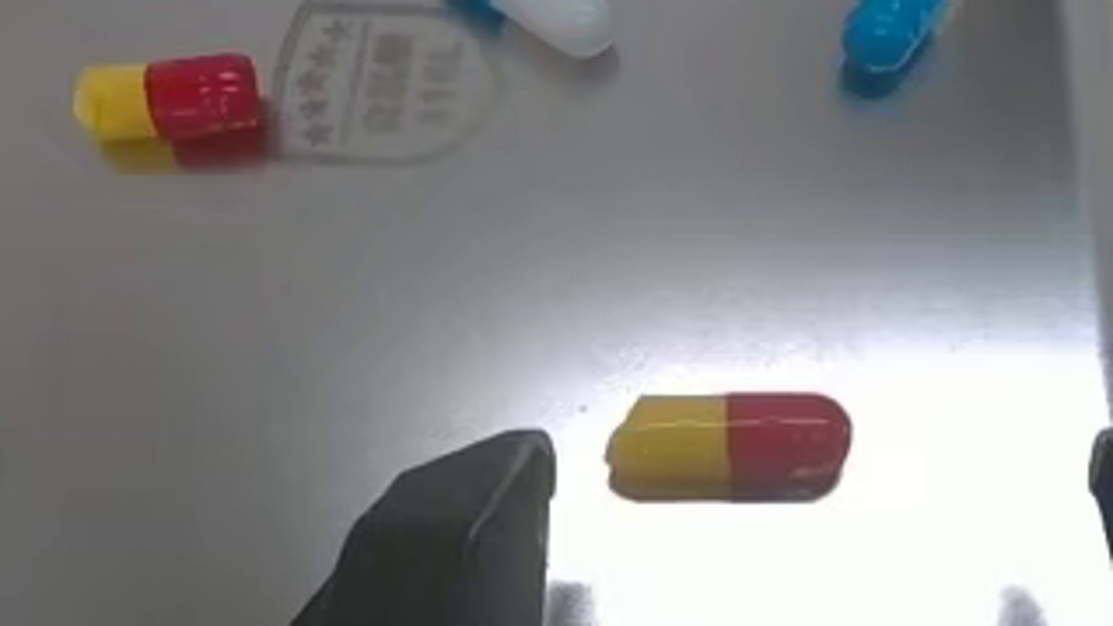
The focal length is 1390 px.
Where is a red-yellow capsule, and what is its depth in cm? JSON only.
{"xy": [733, 442], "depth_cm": 11.9}
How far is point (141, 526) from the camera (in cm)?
12.2
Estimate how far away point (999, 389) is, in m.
0.126
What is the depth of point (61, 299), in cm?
13.2
